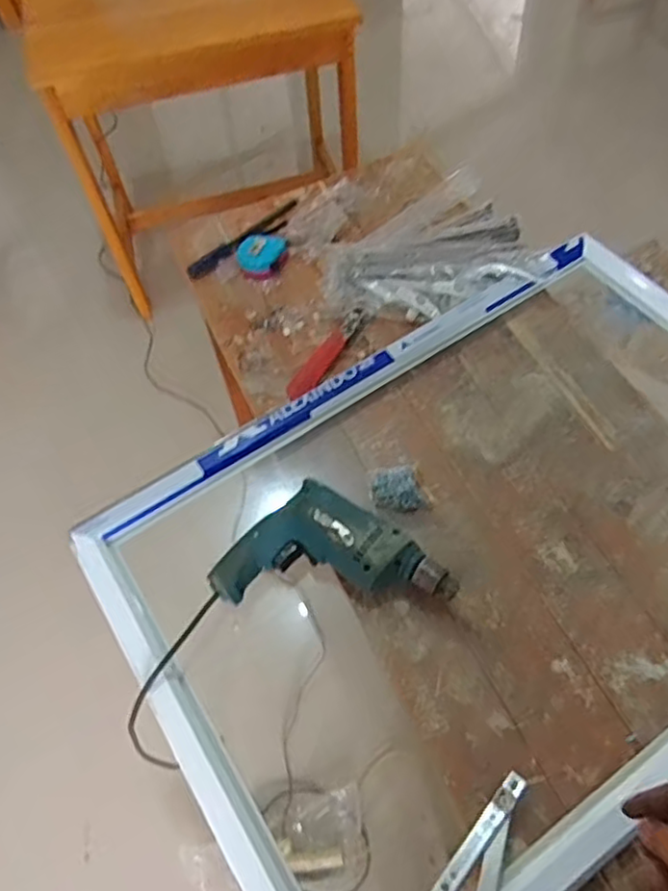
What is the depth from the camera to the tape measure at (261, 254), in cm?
102.3
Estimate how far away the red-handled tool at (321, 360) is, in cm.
91.4
